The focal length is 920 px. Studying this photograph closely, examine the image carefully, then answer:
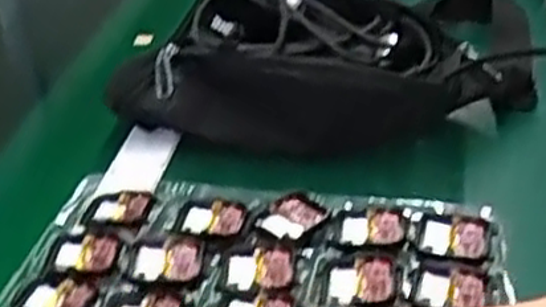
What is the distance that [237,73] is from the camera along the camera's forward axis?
0.634 meters

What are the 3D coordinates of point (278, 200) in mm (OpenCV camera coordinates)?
(4, 30, 582)

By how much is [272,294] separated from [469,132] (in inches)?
10.33

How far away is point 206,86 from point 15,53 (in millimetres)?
936

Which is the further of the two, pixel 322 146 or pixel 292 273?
pixel 322 146

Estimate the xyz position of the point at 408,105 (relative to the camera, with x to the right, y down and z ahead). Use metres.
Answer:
(0.092, -0.033, 0.628)

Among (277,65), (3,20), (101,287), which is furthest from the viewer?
(3,20)

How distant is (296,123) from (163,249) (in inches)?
5.97

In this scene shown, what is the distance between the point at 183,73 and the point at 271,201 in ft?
0.439

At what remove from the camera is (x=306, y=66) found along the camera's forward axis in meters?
0.615

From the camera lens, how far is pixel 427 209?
1.842ft

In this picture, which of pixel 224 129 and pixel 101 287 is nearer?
pixel 101 287

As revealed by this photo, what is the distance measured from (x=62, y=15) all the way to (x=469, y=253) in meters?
1.099

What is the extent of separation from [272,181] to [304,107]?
76 mm

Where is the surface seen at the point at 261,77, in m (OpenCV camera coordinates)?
(-0.007, -0.051, 0.623)

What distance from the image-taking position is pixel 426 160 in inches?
27.14

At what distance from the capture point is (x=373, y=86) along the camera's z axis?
0.610m

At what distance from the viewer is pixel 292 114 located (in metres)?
0.642

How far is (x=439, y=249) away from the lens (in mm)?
536

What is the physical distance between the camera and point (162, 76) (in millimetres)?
677

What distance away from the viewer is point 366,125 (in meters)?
0.649

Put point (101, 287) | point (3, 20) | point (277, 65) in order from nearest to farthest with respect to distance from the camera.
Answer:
point (101, 287) → point (277, 65) → point (3, 20)
